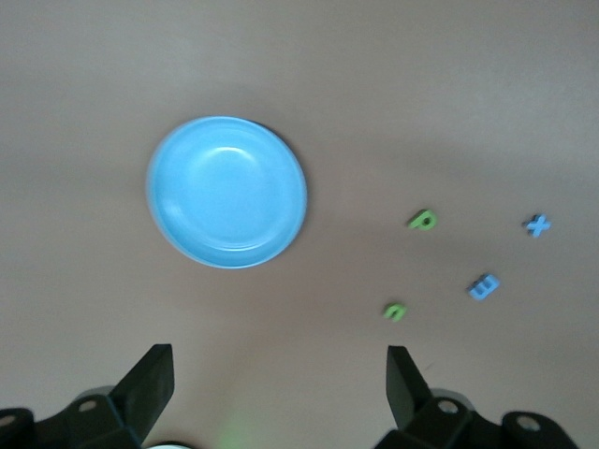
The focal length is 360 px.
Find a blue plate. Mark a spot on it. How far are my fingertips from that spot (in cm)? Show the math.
Where the fingertips would meet: pixel (279, 365), depth ≈ 16.4 cm
Blue plate: pixel (227, 195), depth ≈ 48.5 cm
Forward = object depth − fingertip depth = 48.5 − 16.4 = 32.1 cm
Right of the fingertips ≈ -8.9 cm
Down from the fingertips ≈ -10.6 cm
Straight-line distance = √(forward² + right² + down²) = √(32.1² + (-8.9)² + (-10.6)²) = 35.0 cm
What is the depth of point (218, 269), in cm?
52.8
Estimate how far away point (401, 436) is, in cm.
8.5
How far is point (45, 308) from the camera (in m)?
0.555
